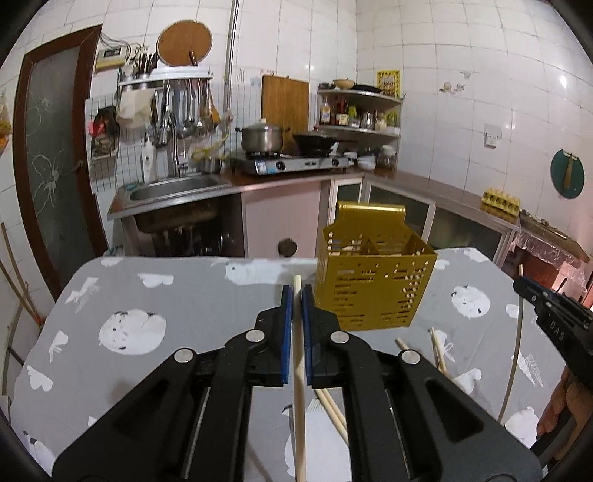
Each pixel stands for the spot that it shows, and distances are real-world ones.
The spot at pixel x=449, y=155 and the spot at pixel x=192, y=240 are 76.1 in apart.
Measured point to point, the spot at pixel x=444, y=68 and the spot at pixel x=416, y=114 are 20.8 in apart.
Relative to the camera, the spot at pixel x=147, y=109 sits at a depth of 35.7 in.
